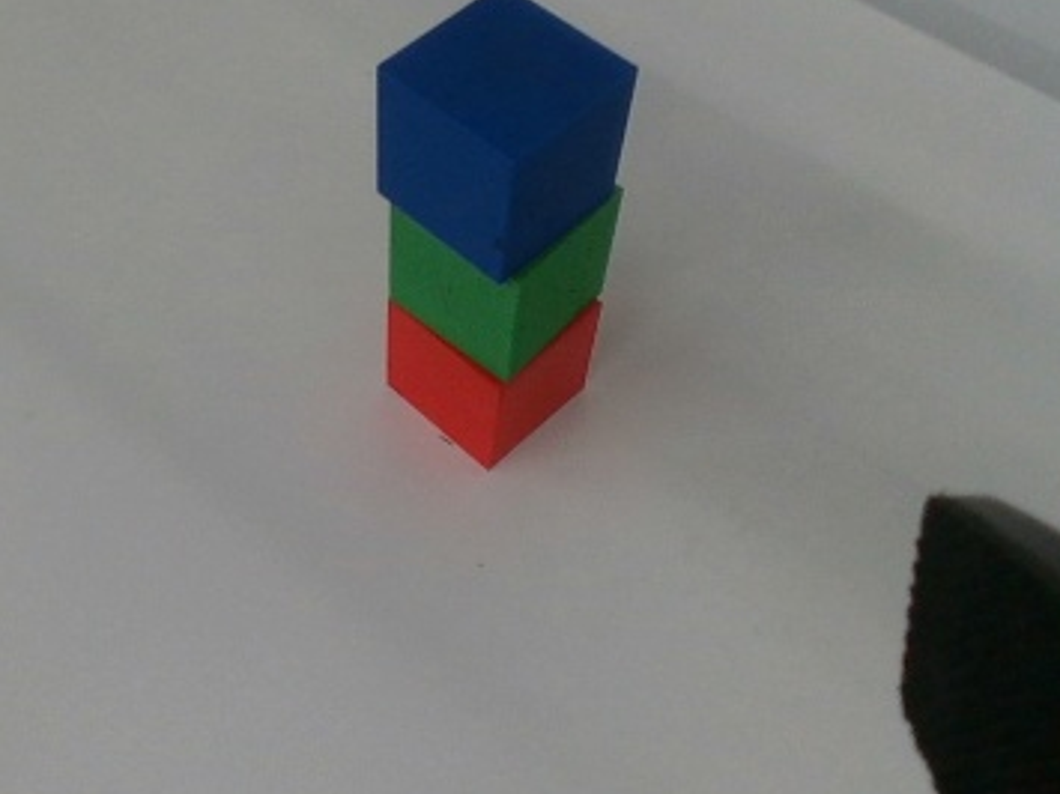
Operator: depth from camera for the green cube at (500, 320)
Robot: ~15.4in
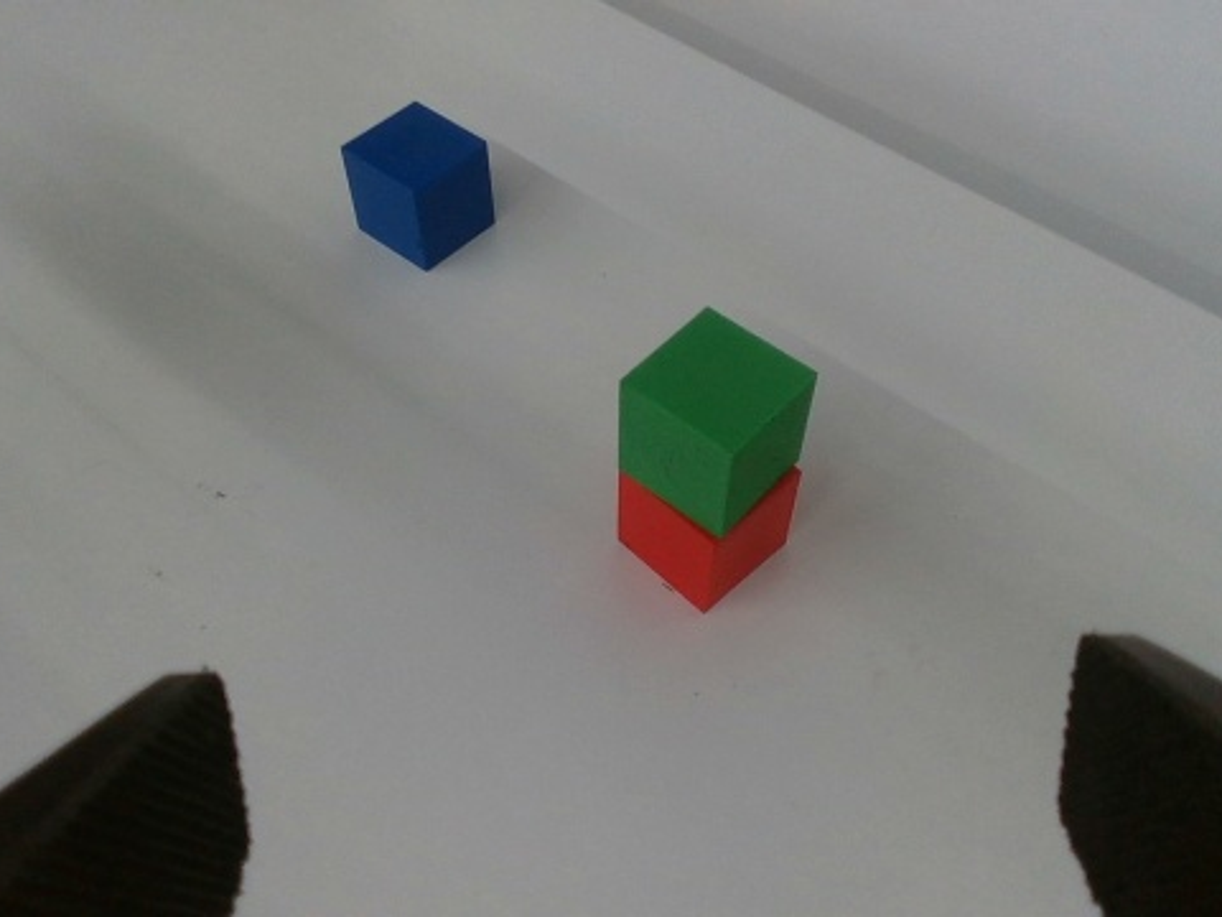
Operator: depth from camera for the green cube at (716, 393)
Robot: ~15.3in
